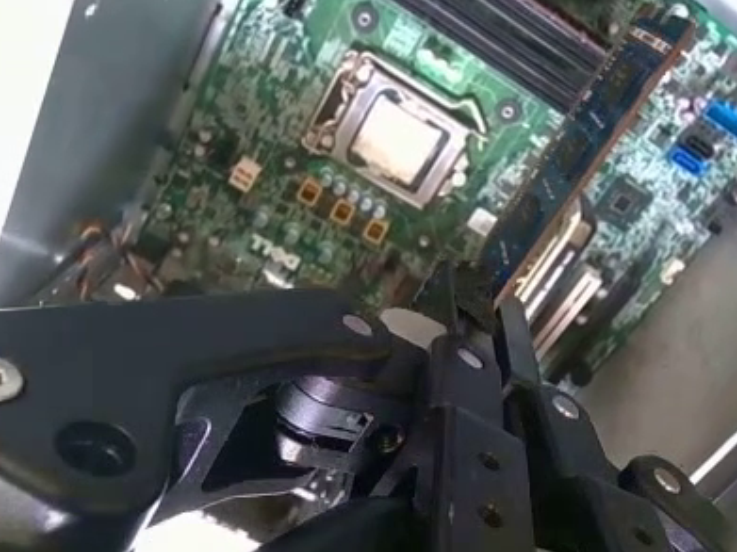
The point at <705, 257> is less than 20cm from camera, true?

no

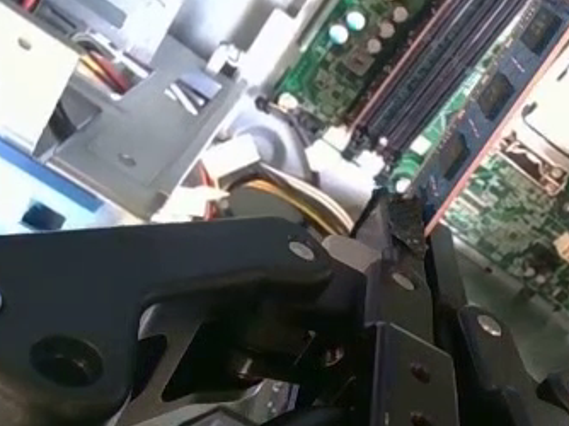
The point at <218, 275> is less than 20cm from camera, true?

yes

